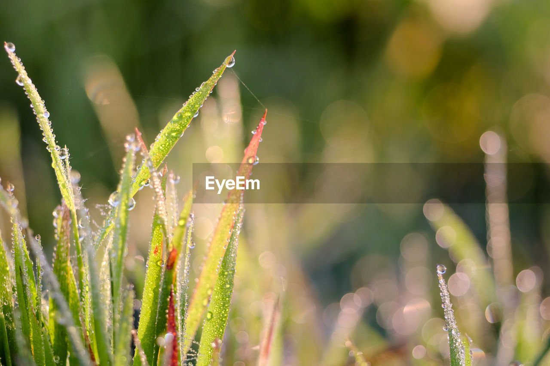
Query: Ignore everything else; how wide is the green grass blade near (54, 154)? A rough figure will do.
Result: 3 mm
Query: Looking at this photo, what's the depth of the dew-covered leaf near (220, 240)? A rough figure will do.
Result: 135 mm
Query: Compute the depth of the green grass blade near (54, 154) in camera coordinates. A rough figure will do.
Result: 128 mm
